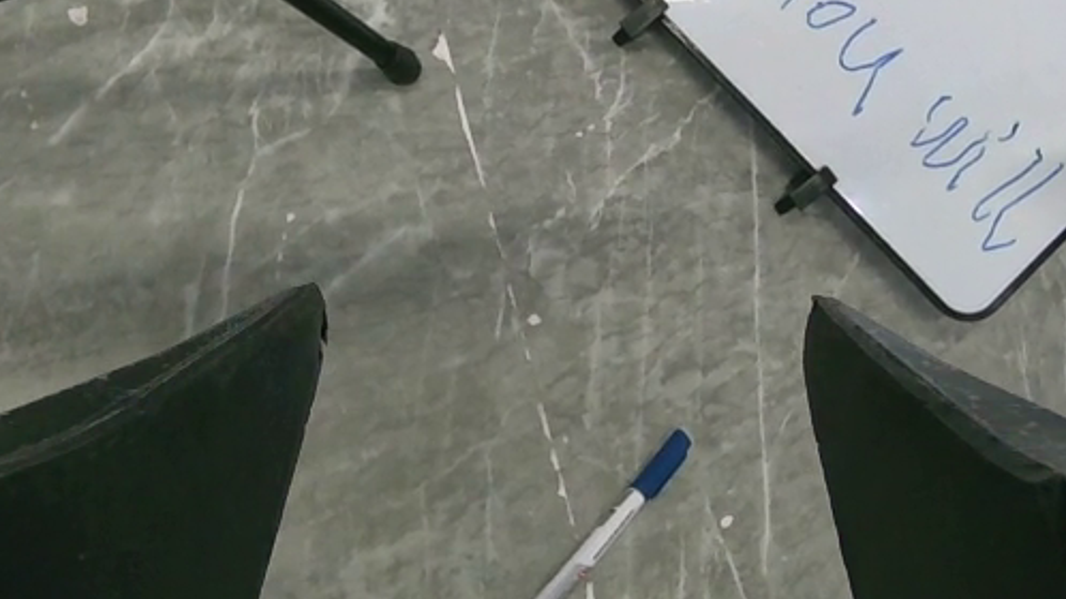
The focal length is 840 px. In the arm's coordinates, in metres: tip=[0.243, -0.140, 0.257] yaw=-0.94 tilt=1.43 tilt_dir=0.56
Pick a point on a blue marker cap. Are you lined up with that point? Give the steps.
Blue marker cap: at (658, 471)
Going straight down, the gripper lands at: (303, 525)
Error right in the image ≈ 0.161 m
Error up in the image ≈ 0.039 m
Image right, in the arm's axes = (cos(yaw), sin(yaw)) = (cos(-0.94), sin(-0.94)) = (0.590, -0.808)
Image up, in the arm's axes = (-sin(yaw), cos(yaw)) = (0.808, 0.590)
Move = error right × image right + error up × image up = 0.161 × (0.590, -0.808) + 0.039 × (0.808, 0.590) = (0.127, -0.107) m
Goal = tip + move = (0.243, -0.140) + (0.127, -0.107) = (0.370, -0.247) m
Distance to move = √(0.127² + (-0.107)²) = 0.166 m
Lined up (within 0.02 m)? 0.166 ≥ 0.02, so no
